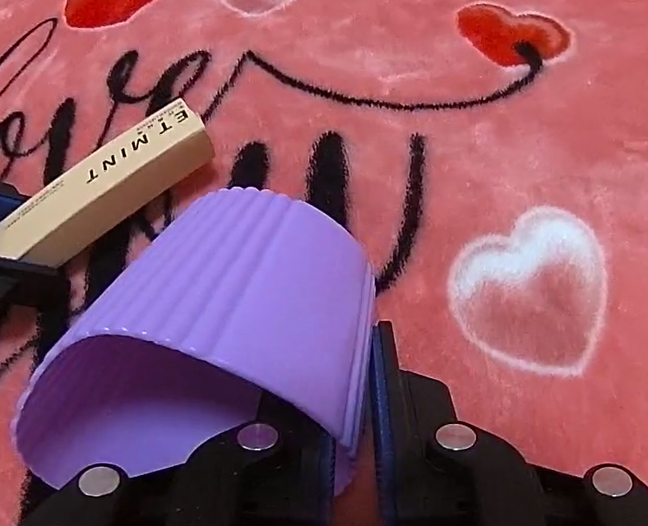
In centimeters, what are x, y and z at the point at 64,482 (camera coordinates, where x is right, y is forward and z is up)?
(-6.1, 10.1, -5.3)

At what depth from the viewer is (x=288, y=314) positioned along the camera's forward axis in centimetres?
9.0

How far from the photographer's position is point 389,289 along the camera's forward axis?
0.462 ft

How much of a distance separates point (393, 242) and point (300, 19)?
0.126m

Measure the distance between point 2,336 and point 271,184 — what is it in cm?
11.3

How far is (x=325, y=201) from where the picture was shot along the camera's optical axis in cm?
15.8

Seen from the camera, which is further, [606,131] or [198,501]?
[606,131]

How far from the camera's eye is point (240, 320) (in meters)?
0.084

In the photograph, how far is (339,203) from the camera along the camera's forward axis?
157 millimetres

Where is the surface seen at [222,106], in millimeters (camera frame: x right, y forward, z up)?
(-40, 189, 60)

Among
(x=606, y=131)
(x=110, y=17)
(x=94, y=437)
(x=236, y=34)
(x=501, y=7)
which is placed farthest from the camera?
(x=110, y=17)

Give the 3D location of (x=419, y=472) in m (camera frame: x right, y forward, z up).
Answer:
(0.015, 0.076, -0.034)

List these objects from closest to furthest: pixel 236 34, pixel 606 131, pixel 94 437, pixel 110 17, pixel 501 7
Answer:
1. pixel 94 437
2. pixel 606 131
3. pixel 501 7
4. pixel 236 34
5. pixel 110 17

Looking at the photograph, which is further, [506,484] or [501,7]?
[501,7]

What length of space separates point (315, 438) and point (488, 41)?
16.9cm

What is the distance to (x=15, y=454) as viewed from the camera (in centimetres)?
13.4

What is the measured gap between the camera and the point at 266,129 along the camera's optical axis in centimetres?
17.9

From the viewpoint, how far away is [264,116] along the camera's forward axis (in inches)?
7.17

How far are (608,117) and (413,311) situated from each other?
0.331 feet

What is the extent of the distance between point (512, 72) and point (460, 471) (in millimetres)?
152

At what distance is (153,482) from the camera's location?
74mm

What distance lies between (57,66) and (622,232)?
0.896 ft

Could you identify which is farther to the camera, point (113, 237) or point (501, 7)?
point (501, 7)
